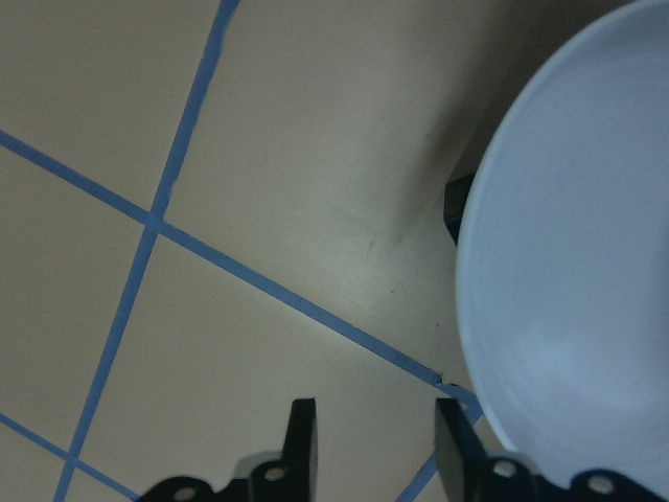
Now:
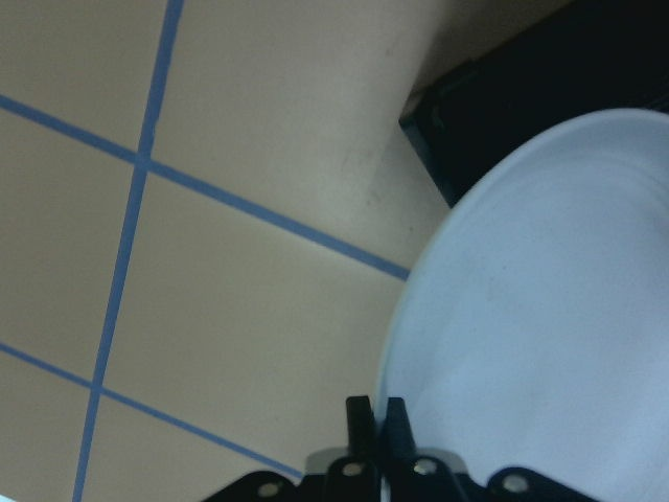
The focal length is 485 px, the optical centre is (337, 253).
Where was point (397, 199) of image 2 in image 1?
[426, 291]
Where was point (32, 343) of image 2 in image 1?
[10, 402]
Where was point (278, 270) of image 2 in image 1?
[286, 354]
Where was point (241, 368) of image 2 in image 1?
[233, 458]
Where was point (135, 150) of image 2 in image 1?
[148, 209]
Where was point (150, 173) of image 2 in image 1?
[160, 235]
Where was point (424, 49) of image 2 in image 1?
[470, 136]
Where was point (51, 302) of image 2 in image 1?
[37, 361]
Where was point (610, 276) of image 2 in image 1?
out of view
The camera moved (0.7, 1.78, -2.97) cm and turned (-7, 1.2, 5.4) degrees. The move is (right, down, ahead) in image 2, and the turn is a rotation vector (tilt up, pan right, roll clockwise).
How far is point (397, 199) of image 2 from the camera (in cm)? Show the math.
In image 1: (426, 291)
Lens distortion: small
Corrected for the turn = (426, 291) rotated by (7, -1.2, -5.4) degrees = (416, 224)
Parallax in y = 224 - 199 = 25 px
Pixels from centre = 224 - 253 = -29 px
Depth = (focal length × move down - pixels from centre × move ahead) / parallax = (485 × 1.78 - (-29) × (-2.97)) / 25 = (863.3 - 86.13) / 25 = 777.17 / 25 = 31.1 cm
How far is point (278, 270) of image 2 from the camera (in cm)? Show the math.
In image 1: (286, 354)
Lens distortion: small
Corrected for the turn = (286, 354) rotated by (7, -1.2, -5.4) degrees = (284, 298)
Parallax in y = 298 - 270 = 28 px
Pixels from centre = 298 - 253 = 45 px
Depth = (focal length × move down - pixels from centre × move ahead) / parallax = (485 × 1.78 - 45 × (-2.97)) / 28 = (863.3 - (-133.65)) / 28 = 996.95 / 28 = 35.6 cm
